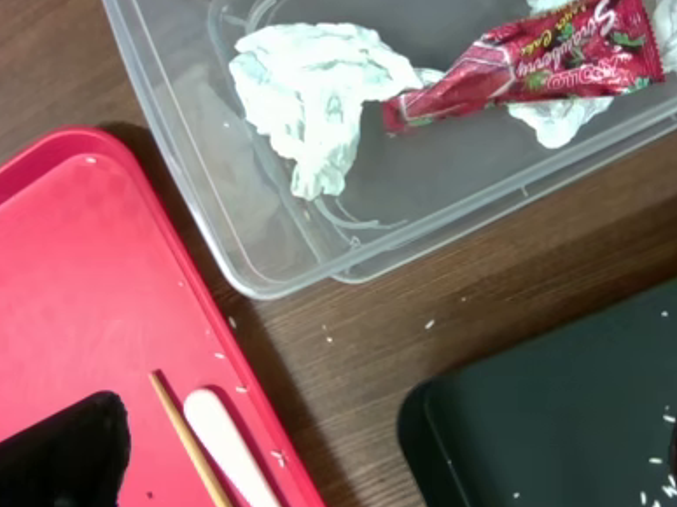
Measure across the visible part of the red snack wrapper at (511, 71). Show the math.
Physical size ≈ 13.2 cm
Endpoints: (386, 113), (650, 25)
Size in pixels = √((650 − 386)² + (113 − 25)²) = 278 px
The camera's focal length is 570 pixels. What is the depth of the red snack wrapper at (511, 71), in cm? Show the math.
Depth = focal length × physical size ÷ size in pixels = 570 × 13.2 ÷ 278 = 27.1 cm
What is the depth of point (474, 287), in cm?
30.7
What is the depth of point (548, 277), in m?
0.302
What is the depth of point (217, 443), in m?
0.321
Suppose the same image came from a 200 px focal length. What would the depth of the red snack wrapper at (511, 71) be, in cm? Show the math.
Depth = focal length × physical size ÷ size in pixels = 200 × 13.2 ÷ 278 = 9.5 cm
